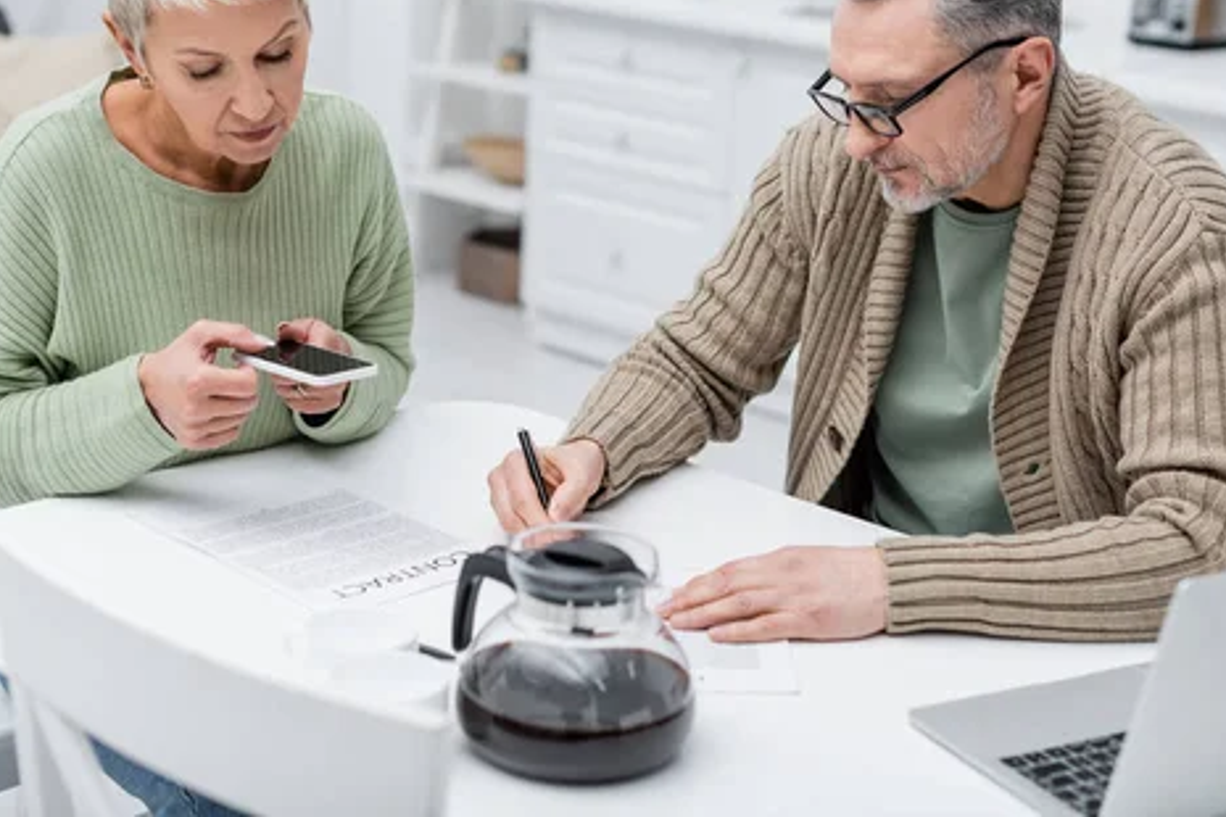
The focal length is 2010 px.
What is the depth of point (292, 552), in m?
1.723
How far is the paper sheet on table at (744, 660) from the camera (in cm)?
150.0
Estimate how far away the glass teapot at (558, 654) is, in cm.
130.4
